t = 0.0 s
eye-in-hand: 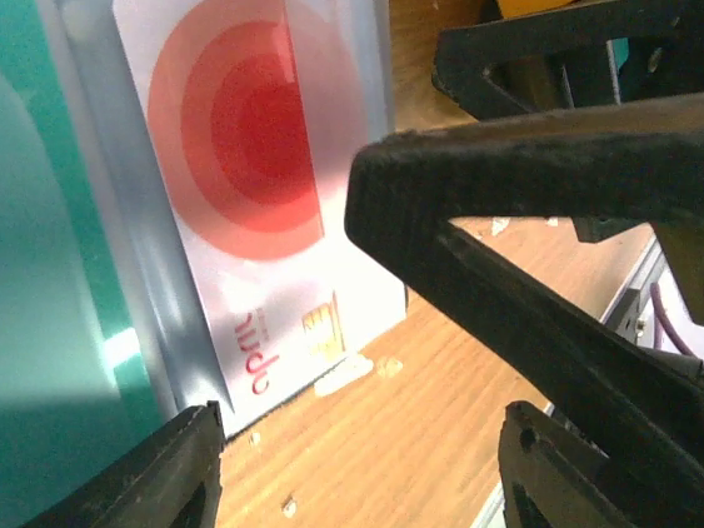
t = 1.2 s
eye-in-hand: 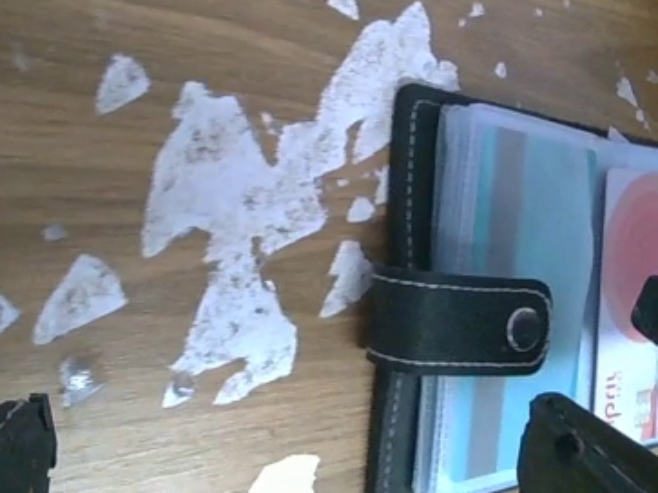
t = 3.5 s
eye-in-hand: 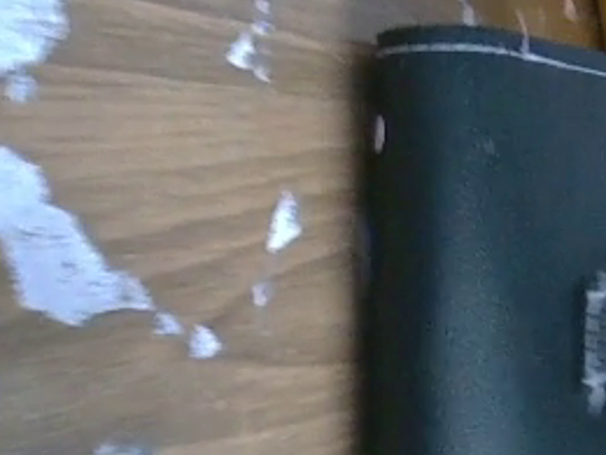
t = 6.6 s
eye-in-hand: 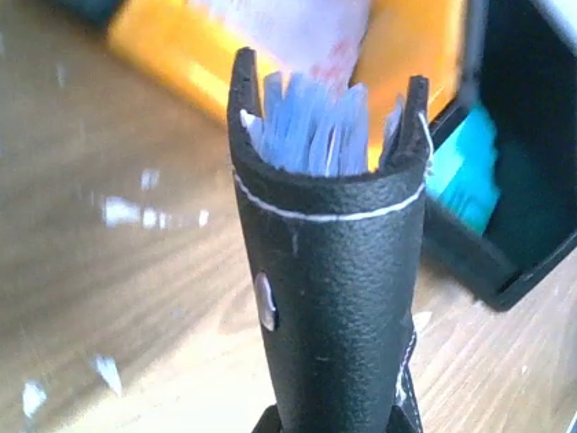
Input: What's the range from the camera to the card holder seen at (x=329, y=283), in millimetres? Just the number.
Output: 52
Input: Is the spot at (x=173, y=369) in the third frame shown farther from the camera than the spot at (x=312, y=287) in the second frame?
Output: No.
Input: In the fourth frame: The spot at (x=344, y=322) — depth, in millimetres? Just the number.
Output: 55
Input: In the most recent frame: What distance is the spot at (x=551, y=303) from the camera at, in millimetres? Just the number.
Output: 387
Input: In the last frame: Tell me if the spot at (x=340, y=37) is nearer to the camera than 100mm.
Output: No.
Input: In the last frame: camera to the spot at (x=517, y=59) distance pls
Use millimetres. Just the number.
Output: 353
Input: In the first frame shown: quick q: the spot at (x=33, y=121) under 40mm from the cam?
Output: No.
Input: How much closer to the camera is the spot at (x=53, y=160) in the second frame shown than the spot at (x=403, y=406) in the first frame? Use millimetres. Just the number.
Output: 58
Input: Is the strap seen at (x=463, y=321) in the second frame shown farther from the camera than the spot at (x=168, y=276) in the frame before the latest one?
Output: Yes.
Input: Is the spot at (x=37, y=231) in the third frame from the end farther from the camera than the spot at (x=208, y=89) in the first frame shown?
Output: Yes.
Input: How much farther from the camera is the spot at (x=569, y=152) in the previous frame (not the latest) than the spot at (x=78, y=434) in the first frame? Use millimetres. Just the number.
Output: 93
